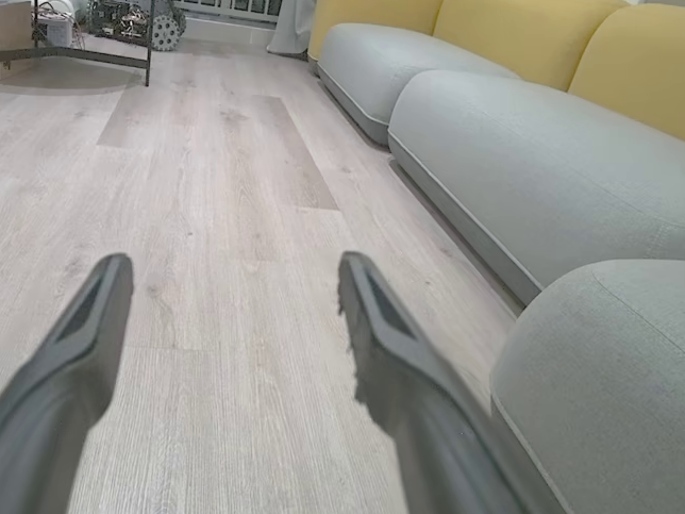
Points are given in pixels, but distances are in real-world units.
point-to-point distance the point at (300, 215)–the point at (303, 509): 2.7 feet
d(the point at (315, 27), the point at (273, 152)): 4.9 feet
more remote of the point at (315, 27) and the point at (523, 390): the point at (315, 27)
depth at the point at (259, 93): 7.9 feet
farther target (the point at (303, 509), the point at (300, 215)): the point at (300, 215)
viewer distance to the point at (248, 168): 5.2 feet
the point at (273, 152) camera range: 5.7 feet
